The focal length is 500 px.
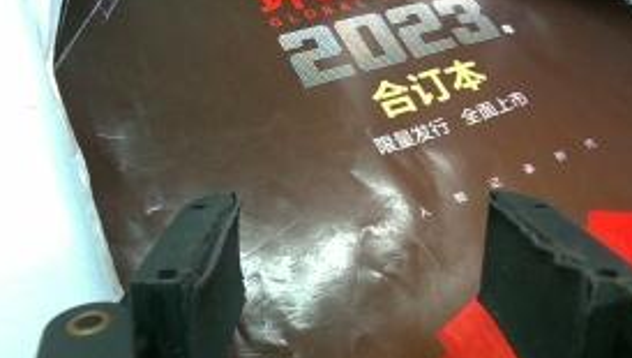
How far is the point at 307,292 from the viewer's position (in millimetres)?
121

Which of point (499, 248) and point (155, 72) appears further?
point (155, 72)

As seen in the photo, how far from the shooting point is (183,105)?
14.3 cm

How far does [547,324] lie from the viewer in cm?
7.6

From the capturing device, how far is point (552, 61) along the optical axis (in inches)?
6.91

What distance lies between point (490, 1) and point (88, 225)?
0.516ft

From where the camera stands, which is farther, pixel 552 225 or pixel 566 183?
pixel 566 183

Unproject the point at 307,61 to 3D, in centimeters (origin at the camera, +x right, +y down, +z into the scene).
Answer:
(-0.3, -3.7, 15.9)

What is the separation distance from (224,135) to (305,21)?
5.3 centimetres

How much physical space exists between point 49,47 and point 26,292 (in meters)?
0.065

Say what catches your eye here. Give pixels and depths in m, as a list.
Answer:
- glossy cover [354, 167]: 0.142 m

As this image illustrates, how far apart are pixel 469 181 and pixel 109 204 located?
0.098 meters

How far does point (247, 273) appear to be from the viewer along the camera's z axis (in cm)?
12.1

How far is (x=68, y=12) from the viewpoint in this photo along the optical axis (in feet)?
0.481

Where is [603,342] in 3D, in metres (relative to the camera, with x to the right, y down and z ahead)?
(0.040, 0.023, 0.068)

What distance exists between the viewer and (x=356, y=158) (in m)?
0.143

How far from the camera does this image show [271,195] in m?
0.133

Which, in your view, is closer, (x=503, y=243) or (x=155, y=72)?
(x=503, y=243)
